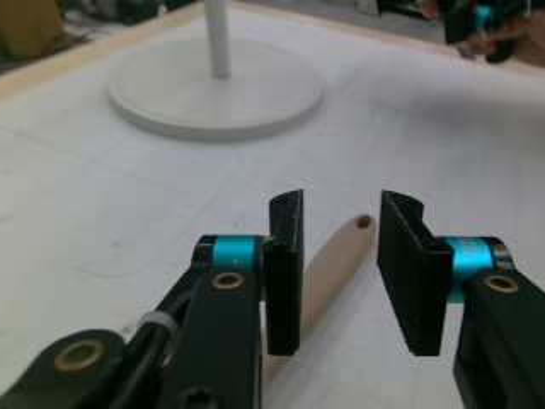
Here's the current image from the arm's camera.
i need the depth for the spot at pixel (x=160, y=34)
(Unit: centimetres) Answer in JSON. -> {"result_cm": 49.0}
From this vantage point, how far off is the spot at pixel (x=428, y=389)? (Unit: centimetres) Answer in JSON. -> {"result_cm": 16.6}
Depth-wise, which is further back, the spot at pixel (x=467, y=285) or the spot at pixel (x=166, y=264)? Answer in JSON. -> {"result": "spot at pixel (x=166, y=264)"}
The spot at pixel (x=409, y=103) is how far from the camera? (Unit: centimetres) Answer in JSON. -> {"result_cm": 37.7}
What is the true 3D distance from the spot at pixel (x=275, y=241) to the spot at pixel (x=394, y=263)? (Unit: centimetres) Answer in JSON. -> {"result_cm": 3.2}
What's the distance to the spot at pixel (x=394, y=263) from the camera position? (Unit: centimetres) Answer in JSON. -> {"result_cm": 8.9}
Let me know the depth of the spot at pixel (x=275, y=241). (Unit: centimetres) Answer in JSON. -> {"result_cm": 7.9}
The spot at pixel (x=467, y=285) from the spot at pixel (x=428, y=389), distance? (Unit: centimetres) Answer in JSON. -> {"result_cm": 12.6}
